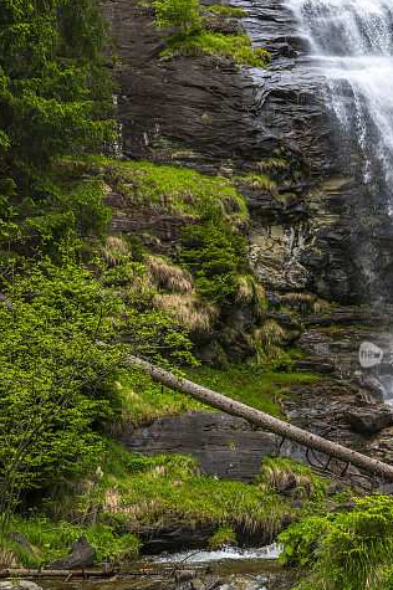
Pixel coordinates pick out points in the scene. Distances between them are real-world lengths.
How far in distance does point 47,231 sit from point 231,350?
6.54m

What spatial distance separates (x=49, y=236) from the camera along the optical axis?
1020cm

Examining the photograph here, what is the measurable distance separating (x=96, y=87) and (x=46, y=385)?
11.0 metres

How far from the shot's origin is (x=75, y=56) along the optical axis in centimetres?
1441

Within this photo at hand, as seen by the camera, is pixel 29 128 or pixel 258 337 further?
pixel 258 337

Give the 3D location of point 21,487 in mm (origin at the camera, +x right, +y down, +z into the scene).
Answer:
(-2866, 3178, 8290)

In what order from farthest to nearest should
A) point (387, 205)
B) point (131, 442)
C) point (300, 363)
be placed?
point (387, 205)
point (300, 363)
point (131, 442)

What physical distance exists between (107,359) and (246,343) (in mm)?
8403

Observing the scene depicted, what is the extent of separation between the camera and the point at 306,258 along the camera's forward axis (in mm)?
18601

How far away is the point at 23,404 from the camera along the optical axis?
711 centimetres

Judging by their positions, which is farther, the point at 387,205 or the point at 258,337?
the point at 387,205

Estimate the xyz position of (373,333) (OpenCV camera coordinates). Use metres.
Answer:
(6.06, 1.34, 17.19)

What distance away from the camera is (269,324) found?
16627 mm

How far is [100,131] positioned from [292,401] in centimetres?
847

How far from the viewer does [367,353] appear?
1656 centimetres

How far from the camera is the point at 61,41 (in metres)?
14.0

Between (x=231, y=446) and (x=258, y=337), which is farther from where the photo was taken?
(x=258, y=337)

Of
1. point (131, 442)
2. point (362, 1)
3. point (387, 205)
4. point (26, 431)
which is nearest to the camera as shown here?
point (26, 431)

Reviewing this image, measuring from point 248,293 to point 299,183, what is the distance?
6464mm

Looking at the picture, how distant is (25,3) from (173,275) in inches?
272

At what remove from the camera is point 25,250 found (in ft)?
38.2

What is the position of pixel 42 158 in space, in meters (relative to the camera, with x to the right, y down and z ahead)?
(-3.41, -3.00, 12.14)

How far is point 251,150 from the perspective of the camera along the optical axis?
20619 mm
